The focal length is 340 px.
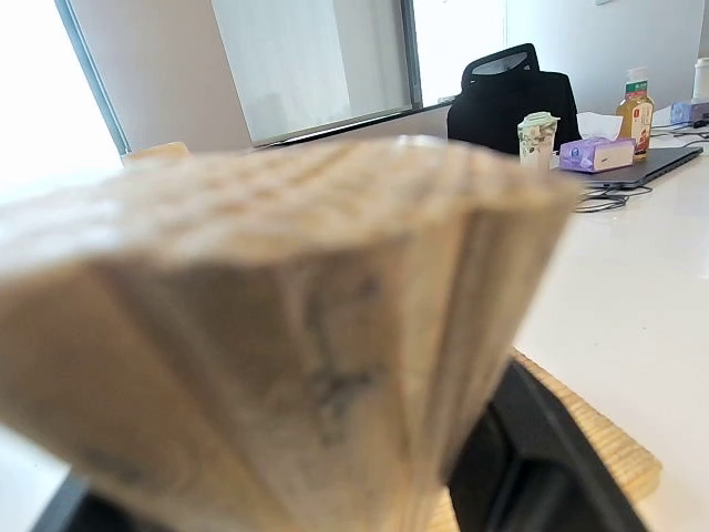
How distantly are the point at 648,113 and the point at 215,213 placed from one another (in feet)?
3.446

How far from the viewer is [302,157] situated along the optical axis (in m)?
0.087

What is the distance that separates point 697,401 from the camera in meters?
0.246

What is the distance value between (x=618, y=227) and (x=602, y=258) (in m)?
0.123

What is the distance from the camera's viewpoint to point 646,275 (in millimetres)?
402

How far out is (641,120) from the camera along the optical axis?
2.427 ft

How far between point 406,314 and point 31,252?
5.4 centimetres

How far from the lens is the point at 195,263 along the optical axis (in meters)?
0.045

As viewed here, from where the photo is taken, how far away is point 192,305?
0.047 metres

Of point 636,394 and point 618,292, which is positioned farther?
point 618,292

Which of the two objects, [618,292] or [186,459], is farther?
[618,292]

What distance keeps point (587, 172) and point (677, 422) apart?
71.8 centimetres

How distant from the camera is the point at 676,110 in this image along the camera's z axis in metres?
1.064

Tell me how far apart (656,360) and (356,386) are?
358 millimetres

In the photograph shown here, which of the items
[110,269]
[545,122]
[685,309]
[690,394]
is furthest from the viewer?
[545,122]

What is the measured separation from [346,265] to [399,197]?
0.018 meters

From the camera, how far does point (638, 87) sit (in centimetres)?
73.6

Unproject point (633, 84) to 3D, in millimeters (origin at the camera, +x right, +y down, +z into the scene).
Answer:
(641, -445, 742)

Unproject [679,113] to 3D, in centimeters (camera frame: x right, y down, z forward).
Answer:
(106.3, -54.4, 105.1)

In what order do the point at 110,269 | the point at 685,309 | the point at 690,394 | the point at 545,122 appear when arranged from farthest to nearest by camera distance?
1. the point at 545,122
2. the point at 685,309
3. the point at 690,394
4. the point at 110,269

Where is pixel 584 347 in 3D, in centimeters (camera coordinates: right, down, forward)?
(22.8, 6.0, 32.1)

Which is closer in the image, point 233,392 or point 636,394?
point 233,392

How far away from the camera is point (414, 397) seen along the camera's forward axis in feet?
0.197
